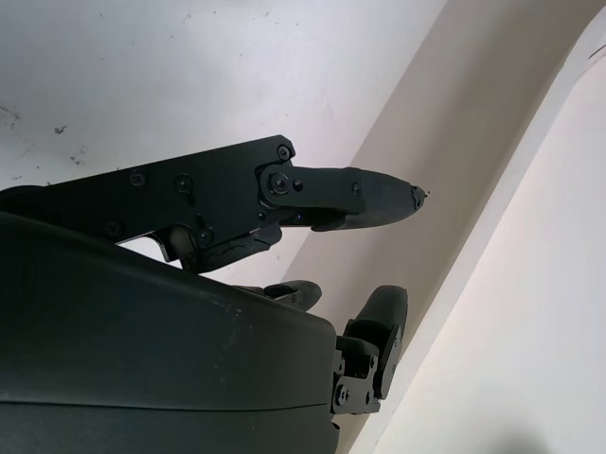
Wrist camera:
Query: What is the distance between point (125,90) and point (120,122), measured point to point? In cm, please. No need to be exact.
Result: 2
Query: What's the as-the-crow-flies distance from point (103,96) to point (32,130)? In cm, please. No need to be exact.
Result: 4
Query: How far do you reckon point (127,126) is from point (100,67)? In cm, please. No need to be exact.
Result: 4
